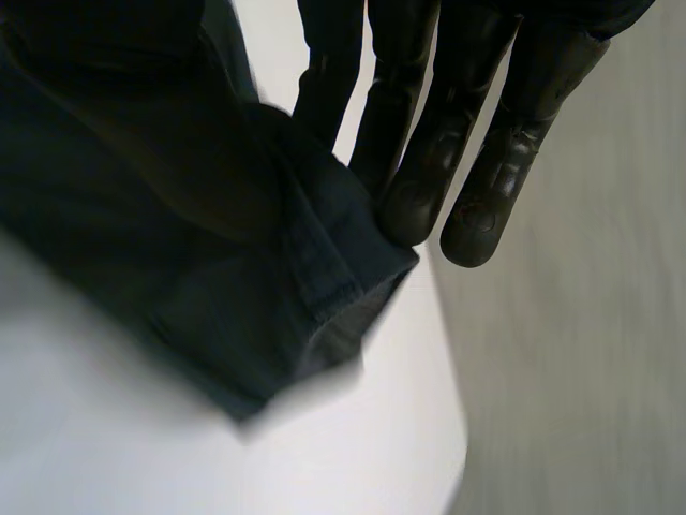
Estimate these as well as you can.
> Which of the spot at x=283, y=440 and the spot at x=465, y=370 is the camera farther from?
spot at x=465, y=370
> Measure the straight-line distance from the spot at x=465, y=370 to the spot at x=24, y=407. Give it in centimeters. Leave out the unit.
60.7
> Which of these is closer to the viewer: the spot at x=501, y=344 or the spot at x=24, y=407?
spot at x=24, y=407
> Which is closest to the camera between the spot at x=306, y=475 and the spot at x=513, y=244?
spot at x=306, y=475
> Does the spot at x=482, y=368 lie beyond 30 cm of the camera? (Y/N)
Y
> Between the spot at x=513, y=244 and the spot at x=283, y=440, what's the distance (centimeters)? Leave out the unit.
45.0
